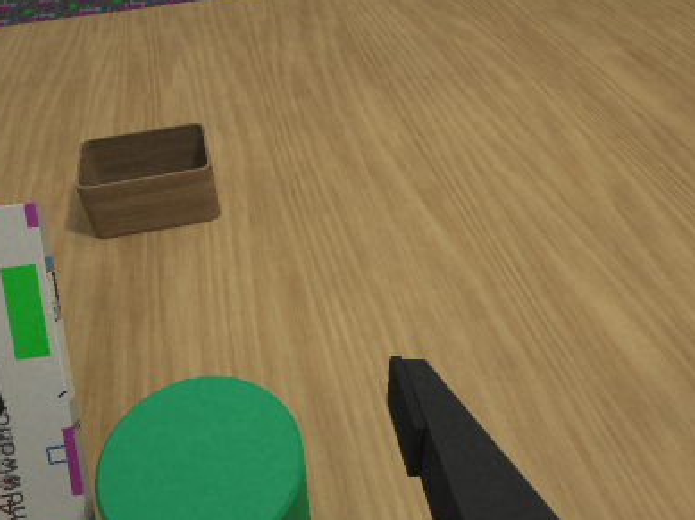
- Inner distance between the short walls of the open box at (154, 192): 6.1cm
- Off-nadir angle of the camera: 48 deg
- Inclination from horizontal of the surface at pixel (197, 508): 0 deg
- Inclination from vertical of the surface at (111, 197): 0 deg
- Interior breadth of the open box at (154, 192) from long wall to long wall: 4.2cm
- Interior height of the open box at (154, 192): 2.9cm
